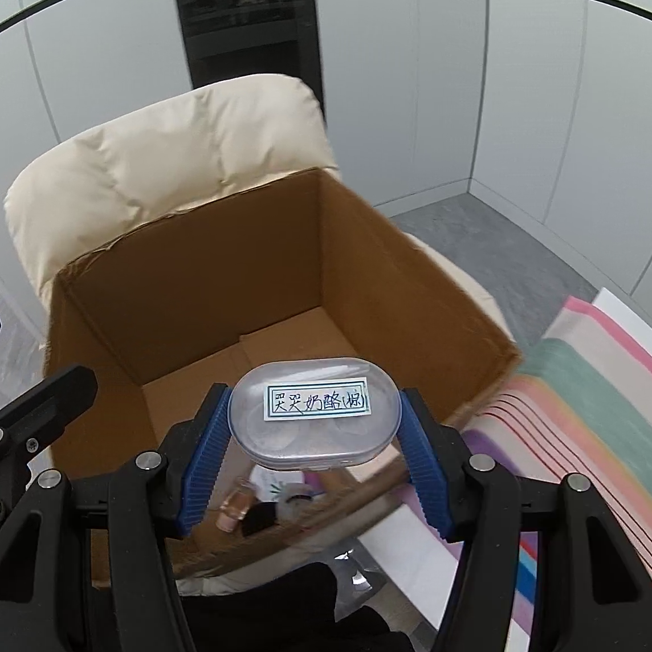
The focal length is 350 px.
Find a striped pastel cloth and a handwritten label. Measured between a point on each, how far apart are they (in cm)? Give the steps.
Striped pastel cloth: at (589, 405), depth ≈ 31.7 cm
Handwritten label: at (320, 400), depth ≈ 11.3 cm
Gap across the image ≈ 35.2 cm
Depth gap = 31.7 − 11.3 = 20.4 cm
Straight-line distance = √(gap across the image² + depth gap²) = √(35.2² + 20.4²) = 40.7 cm
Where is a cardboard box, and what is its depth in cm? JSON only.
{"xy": [288, 269], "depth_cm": 42.9}
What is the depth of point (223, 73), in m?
0.760
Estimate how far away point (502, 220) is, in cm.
133.8
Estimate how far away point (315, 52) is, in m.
0.816
